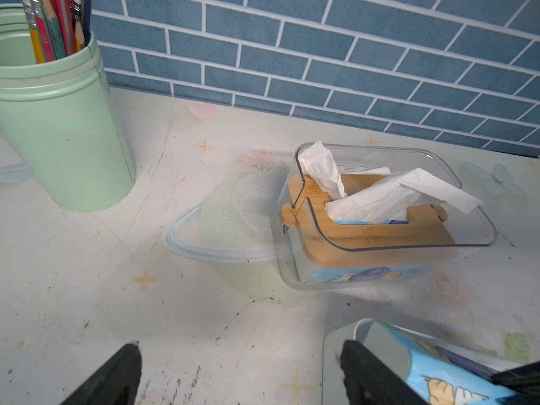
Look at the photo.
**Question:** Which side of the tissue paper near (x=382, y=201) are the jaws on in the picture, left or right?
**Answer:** Left

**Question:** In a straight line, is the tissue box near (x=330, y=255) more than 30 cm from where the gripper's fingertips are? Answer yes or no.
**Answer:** No

